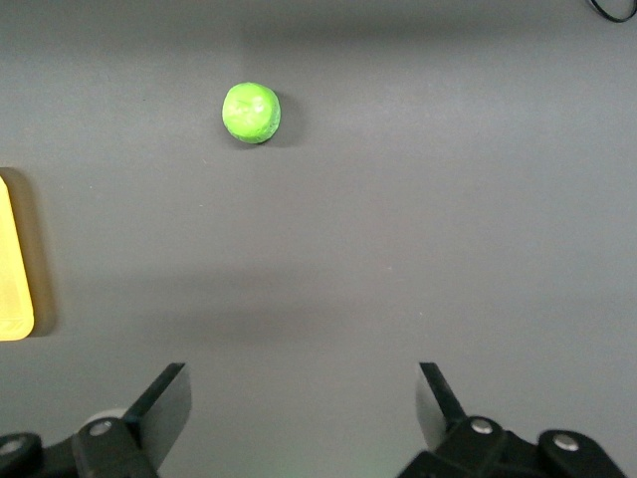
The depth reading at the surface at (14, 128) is 54 centimetres.
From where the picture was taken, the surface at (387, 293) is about 58 centimetres away.
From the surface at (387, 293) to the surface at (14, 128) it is 59 centimetres.
